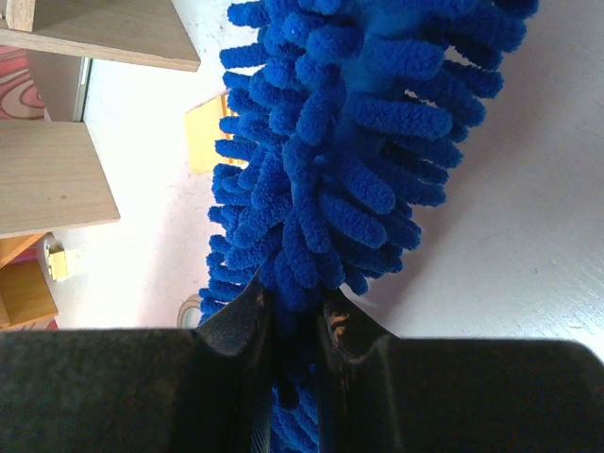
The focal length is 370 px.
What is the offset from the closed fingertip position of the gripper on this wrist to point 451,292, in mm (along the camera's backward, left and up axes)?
(-37, -77, -13)

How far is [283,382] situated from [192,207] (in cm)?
25.6

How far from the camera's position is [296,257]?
104mm

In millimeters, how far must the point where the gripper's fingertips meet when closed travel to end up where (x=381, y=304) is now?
87

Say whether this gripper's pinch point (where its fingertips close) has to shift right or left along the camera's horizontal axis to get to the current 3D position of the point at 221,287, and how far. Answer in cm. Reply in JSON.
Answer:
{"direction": "left", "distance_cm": 3.2}

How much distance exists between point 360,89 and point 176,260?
32.4cm

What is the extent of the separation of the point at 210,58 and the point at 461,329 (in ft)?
0.844

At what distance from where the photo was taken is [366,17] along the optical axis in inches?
3.62

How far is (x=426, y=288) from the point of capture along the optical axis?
196 mm

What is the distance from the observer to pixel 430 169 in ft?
0.373

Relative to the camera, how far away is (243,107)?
4.93 inches

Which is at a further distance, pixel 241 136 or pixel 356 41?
pixel 241 136

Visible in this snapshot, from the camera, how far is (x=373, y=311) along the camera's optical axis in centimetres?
22.2

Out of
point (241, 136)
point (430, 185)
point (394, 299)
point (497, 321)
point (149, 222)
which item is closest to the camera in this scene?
point (430, 185)

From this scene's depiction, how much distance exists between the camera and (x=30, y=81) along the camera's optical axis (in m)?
0.625

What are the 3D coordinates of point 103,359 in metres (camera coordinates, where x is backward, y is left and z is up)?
(-0.033, 0.018, -0.011)

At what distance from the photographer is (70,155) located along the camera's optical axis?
464 millimetres

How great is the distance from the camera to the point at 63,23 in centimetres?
23.3

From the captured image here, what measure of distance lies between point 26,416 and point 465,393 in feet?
0.119

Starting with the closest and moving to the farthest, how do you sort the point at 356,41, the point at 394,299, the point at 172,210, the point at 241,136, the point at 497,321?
the point at 356,41 < the point at 241,136 < the point at 497,321 < the point at 394,299 < the point at 172,210

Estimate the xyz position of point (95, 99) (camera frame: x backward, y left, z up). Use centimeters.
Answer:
(-45.7, 25.3, 16.1)

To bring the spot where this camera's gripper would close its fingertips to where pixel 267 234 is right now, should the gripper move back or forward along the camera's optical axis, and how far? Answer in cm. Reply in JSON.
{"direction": "back", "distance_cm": 3.1}

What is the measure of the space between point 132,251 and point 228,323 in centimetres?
41.6

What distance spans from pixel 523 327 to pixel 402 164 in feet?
0.352

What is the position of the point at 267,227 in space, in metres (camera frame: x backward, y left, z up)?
(-0.114, 0.010, 0.001)

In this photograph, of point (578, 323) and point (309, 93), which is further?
point (578, 323)
